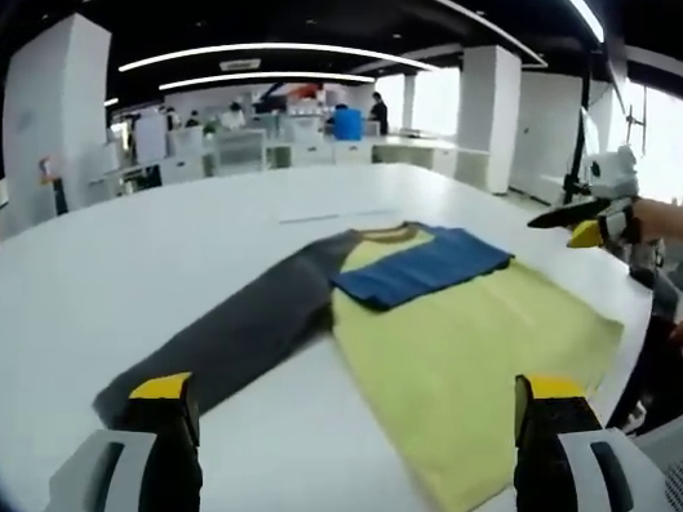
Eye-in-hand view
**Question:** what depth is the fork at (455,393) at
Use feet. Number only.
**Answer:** Not visible.

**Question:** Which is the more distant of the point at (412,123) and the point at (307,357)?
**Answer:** point at (412,123)

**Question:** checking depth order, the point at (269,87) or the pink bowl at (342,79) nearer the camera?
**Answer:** No pink bowl visible.

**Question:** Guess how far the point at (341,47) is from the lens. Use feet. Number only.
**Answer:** 14.0

